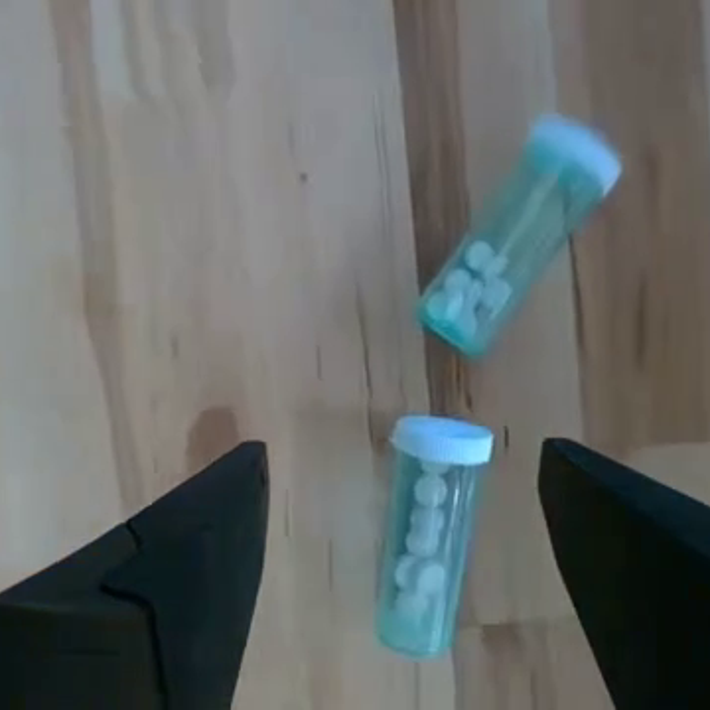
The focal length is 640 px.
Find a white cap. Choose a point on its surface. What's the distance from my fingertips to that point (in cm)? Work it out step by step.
Where the fingertips would meet: pixel (415, 465), depth: about 10.9 cm
White cap: pixel (440, 440), depth: about 17.3 cm
Ahead = object depth - fingertip depth = 17.3 - 10.9 = 6.4 cm
Right of the fingertips: about 1.3 cm
Down from the fingertips: about 0.4 cm
Distance = sqrt(ahead^2 + right^2 + down^2) = sqrt(6.4^2 + 1.3^2 + 0.4^2) = 6.5 cm
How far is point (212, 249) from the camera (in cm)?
18.9
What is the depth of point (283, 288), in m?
0.189
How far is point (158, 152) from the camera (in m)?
0.187
